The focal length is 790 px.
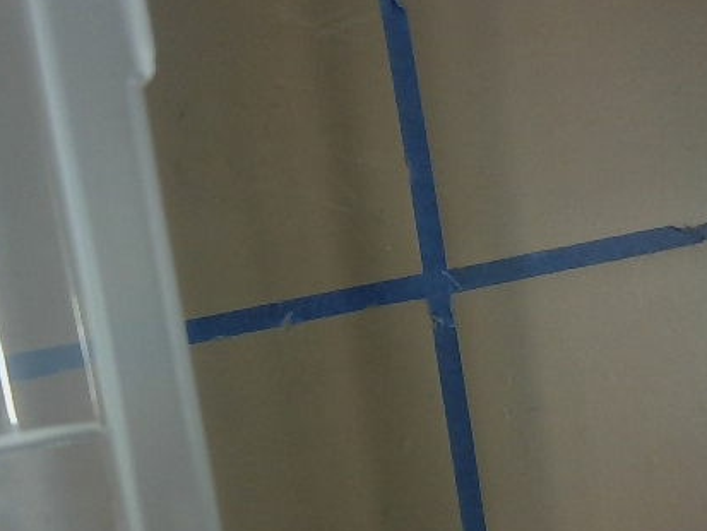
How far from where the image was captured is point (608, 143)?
327 mm

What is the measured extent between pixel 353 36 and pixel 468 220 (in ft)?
0.279

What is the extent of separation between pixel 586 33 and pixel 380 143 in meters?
0.093

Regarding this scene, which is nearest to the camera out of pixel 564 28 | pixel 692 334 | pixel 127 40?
pixel 127 40

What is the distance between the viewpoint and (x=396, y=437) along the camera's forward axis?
0.328 meters

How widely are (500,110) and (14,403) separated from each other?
22.3cm

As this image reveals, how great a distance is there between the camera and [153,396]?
0.309 meters

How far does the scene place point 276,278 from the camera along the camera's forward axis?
31.2 cm

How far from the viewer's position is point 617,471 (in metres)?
0.344

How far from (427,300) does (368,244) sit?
0.034m

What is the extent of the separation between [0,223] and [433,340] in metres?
0.175

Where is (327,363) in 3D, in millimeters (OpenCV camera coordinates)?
(-10, 40, 319)

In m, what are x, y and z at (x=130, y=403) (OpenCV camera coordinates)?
(-0.088, 0.054, 0.308)

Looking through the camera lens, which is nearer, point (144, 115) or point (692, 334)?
point (144, 115)

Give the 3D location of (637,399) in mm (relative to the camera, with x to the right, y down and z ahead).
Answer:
(121, 57, 342)

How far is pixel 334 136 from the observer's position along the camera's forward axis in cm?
30.9

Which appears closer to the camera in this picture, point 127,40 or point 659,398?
point 127,40

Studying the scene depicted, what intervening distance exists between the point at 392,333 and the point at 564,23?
14.1 centimetres

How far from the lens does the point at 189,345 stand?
0.310 meters

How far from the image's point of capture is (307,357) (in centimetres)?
31.8

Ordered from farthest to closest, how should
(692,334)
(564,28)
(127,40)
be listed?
(692,334) > (564,28) > (127,40)

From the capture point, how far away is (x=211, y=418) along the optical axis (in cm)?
31.5

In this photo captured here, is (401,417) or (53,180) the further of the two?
(401,417)
